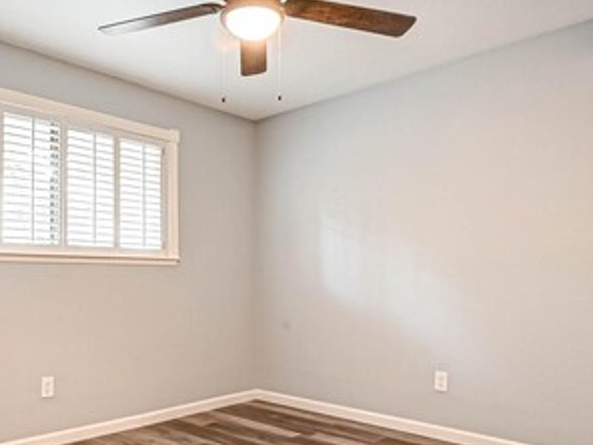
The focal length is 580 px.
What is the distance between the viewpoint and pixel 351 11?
8.21 feet

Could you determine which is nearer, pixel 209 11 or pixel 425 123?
pixel 209 11

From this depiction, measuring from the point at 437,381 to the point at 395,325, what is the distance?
0.46m

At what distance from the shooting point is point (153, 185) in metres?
4.30

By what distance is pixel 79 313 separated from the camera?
3677 millimetres

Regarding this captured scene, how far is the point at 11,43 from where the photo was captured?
3359 millimetres

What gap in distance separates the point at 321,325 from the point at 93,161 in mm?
2153

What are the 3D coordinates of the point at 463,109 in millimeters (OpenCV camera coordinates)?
(1054, -740, 4049)

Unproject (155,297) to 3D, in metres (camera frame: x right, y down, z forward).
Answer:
(-1.06, 0.56, 4.22)

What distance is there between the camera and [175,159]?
4.44 meters

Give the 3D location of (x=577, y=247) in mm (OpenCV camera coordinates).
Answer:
(1540, 141, 3588)

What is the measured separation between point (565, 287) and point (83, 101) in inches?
125

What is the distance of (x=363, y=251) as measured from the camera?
4.45 meters

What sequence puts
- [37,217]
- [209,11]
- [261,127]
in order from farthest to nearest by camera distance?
1. [261,127]
2. [37,217]
3. [209,11]

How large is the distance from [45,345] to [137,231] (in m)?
1.06

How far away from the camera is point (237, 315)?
16.3 ft

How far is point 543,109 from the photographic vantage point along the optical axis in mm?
3742

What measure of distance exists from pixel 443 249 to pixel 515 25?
1419mm

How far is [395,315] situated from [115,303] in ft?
6.44

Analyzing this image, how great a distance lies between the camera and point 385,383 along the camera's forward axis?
427 cm

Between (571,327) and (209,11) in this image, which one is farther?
(571,327)

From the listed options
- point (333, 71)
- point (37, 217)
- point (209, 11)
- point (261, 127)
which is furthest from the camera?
point (261, 127)

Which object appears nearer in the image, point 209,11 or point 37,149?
point 209,11
